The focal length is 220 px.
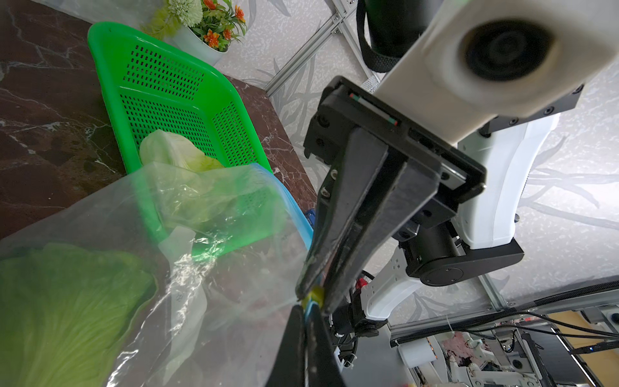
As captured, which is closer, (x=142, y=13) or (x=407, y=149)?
(x=407, y=149)

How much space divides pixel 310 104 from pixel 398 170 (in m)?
0.82

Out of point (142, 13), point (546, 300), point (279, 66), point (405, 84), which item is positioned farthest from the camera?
point (279, 66)

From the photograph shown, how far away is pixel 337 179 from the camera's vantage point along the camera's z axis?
0.11 metres

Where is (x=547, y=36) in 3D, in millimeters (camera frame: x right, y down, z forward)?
(56, -34, 50)

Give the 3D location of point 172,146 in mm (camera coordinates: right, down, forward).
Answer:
(-204, -64, 328)

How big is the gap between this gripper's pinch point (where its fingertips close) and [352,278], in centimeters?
2.5

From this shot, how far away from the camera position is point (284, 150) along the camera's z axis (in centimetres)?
79.3

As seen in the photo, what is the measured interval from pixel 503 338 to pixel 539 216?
390 millimetres

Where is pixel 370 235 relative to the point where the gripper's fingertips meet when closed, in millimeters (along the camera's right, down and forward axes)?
(29, -32, 6)

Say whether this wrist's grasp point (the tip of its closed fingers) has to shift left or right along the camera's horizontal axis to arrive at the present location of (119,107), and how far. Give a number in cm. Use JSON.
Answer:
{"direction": "left", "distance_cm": 24.7}

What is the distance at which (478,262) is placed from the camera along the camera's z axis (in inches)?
11.35

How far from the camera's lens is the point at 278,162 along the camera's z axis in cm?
72.3

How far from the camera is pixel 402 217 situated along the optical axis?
10.3 centimetres

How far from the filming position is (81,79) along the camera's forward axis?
354 mm

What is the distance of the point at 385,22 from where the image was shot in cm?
13.9

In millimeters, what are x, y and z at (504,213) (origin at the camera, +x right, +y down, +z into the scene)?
(229, 24, 253)

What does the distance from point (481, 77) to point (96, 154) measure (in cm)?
45.5

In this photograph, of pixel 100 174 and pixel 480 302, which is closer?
pixel 100 174

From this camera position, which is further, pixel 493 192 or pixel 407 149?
pixel 493 192

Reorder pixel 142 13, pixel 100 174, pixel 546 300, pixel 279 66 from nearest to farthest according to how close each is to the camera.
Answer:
pixel 100 174 → pixel 142 13 → pixel 546 300 → pixel 279 66

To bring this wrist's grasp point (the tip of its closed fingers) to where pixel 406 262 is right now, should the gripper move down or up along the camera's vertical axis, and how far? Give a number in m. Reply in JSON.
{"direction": "down", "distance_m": 0.059}

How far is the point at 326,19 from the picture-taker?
0.75 metres

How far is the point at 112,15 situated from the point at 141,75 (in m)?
0.17

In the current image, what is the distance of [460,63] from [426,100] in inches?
1.61

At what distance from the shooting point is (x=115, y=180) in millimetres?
331

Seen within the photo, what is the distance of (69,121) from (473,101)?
18.84 inches
